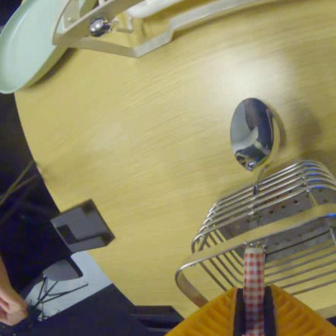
Let me know how far beyond the surface at (x=215, y=125) the small black box at (x=83, y=223) sits along the viewing direction.

approx. 79mm

Let me know how far beyond the surface at (x=332, y=129) the surface at (x=91, y=169) sits along the viewing direction.

approx. 97mm

Let me know how far beyond the surface at (x=291, y=114) the surface at (x=179, y=257) sits along the viewing direction.

approx. 83mm

What distance is the surface at (x=141, y=159) from the camera at?

approx. 226mm

From the surface at (x=179, y=257), how far is the small black box at (x=83, y=223)?

approx. 122mm

Estimate the distance between the camera and the surface at (x=179, y=217).

approx. 230mm

I'd like to know the distance between the surface at (x=215, y=125) and the surface at (x=332, y=129).

approx. 94mm

